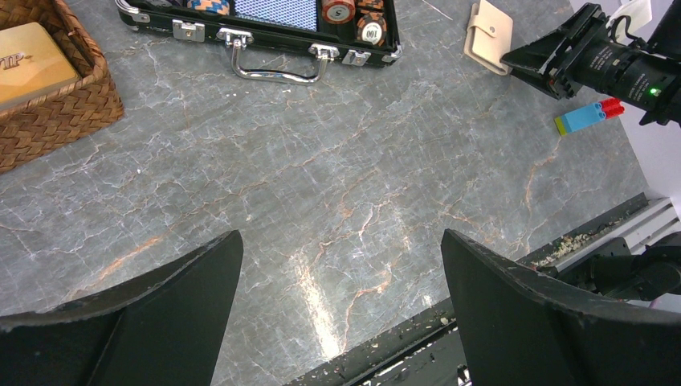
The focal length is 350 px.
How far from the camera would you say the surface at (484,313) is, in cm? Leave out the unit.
10
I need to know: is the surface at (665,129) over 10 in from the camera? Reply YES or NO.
YES
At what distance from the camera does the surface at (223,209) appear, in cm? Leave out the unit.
34
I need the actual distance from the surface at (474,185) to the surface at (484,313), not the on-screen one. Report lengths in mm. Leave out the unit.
396
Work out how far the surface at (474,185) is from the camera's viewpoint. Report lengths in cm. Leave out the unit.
47
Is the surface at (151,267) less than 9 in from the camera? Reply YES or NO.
NO
